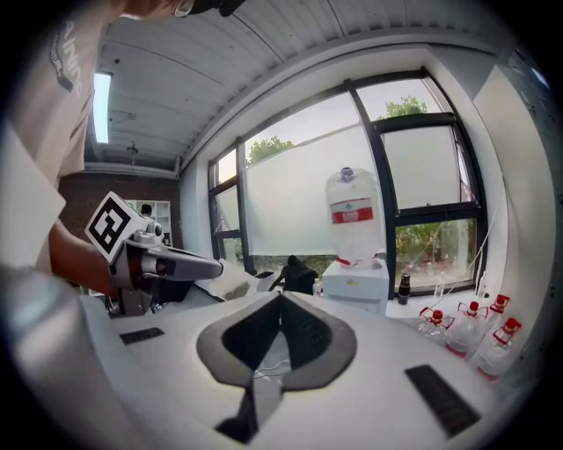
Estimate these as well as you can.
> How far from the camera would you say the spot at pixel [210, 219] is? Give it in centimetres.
224.1
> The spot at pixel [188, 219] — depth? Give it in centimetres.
229.2
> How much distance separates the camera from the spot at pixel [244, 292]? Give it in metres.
0.207
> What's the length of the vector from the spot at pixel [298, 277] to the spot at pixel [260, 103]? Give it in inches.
76.4
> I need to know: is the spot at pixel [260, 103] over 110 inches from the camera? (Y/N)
N
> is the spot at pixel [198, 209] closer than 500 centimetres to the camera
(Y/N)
Y
